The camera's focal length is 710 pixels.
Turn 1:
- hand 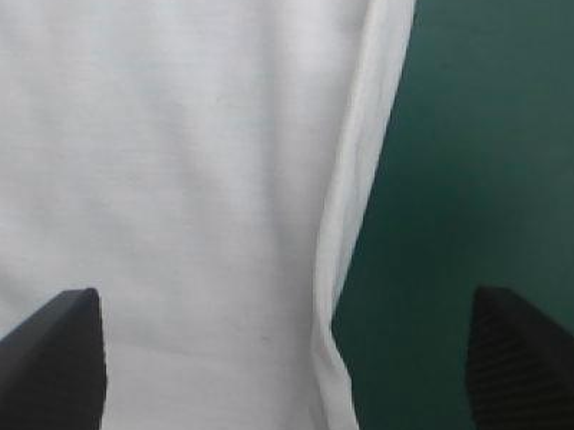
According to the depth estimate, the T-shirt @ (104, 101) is 9 inches from the camera.
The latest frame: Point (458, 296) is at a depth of 9 inches.
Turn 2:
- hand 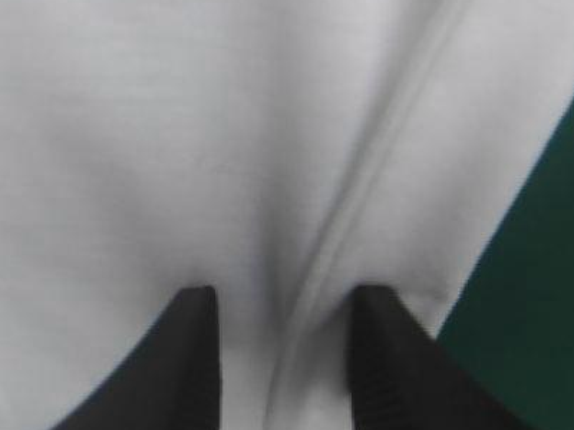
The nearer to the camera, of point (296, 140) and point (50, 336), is point (296, 140).
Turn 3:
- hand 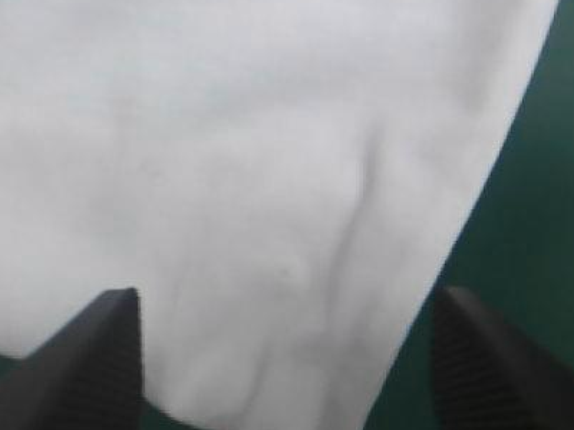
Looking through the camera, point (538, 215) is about 7 inches away.
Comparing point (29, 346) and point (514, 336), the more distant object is point (29, 346).
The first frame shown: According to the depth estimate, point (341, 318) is 9 inches from the camera.
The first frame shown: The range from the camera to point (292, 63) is 8 inches.
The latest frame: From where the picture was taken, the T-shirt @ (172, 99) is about 7 inches away.
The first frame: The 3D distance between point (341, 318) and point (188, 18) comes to 4 inches.
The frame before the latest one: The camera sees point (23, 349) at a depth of 6 inches.
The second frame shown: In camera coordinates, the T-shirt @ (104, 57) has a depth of 4 inches.
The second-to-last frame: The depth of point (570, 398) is 5 inches.
